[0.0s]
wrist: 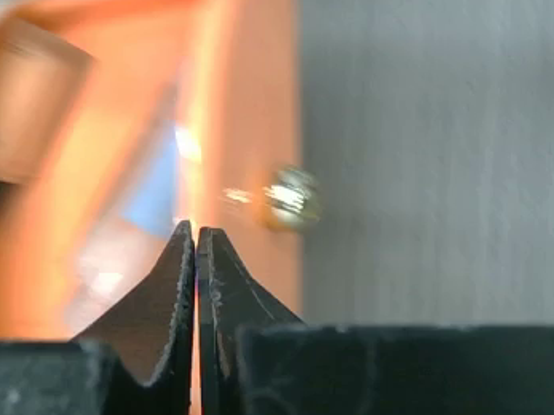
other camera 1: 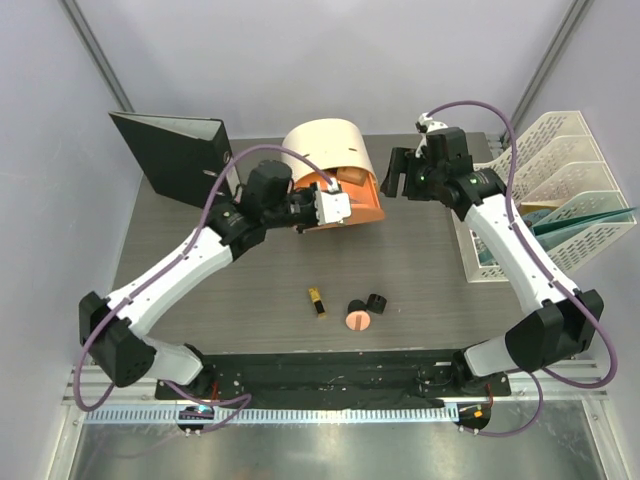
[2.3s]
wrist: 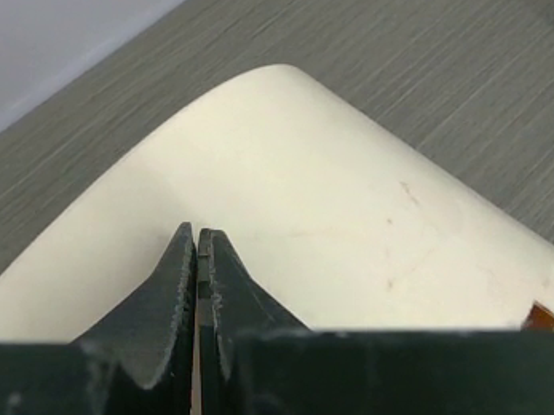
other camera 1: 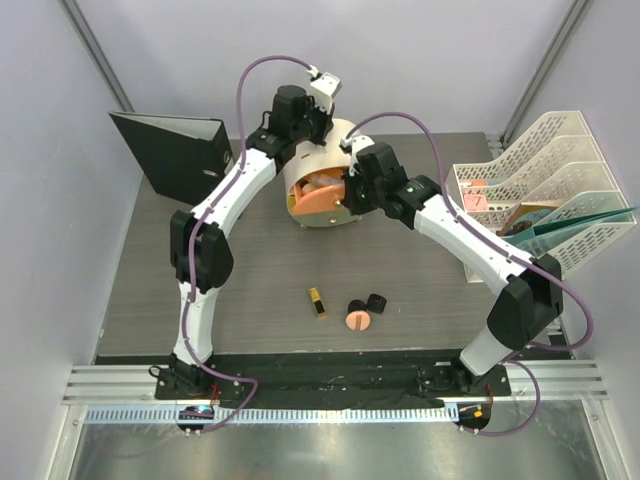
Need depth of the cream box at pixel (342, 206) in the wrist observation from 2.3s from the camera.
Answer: 16.2 cm
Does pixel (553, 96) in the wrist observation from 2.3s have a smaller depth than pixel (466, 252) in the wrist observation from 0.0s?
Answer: no
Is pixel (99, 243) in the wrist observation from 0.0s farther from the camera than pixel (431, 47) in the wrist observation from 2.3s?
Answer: no
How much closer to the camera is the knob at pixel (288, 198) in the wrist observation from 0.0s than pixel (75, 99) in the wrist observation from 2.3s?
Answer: 23.1 cm
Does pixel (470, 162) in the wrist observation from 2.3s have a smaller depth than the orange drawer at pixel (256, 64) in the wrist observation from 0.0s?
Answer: no
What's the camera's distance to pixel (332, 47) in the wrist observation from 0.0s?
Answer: 42.9 cm
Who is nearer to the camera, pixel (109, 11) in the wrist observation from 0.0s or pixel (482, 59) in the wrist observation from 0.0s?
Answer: pixel (109, 11) in the wrist observation from 0.0s
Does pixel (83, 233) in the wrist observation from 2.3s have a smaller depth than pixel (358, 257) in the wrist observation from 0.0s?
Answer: yes
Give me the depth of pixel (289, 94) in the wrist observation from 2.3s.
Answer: 17.3 cm
